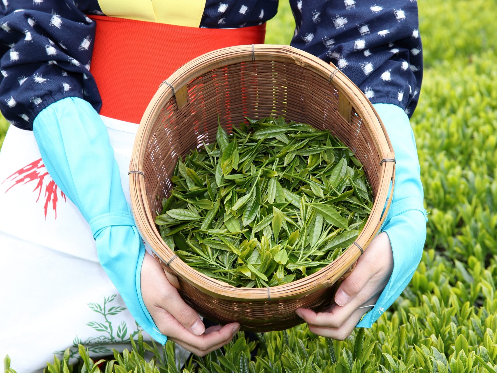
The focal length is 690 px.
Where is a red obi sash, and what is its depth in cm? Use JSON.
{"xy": [150, 58], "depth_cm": 85.7}
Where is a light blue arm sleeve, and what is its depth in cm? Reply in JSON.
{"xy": [95, 194], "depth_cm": 75.8}
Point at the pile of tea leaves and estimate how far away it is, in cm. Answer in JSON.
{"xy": [266, 204], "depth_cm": 80.5}
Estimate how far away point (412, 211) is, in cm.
74.5
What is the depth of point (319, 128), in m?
0.877
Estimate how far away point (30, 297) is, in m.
0.817
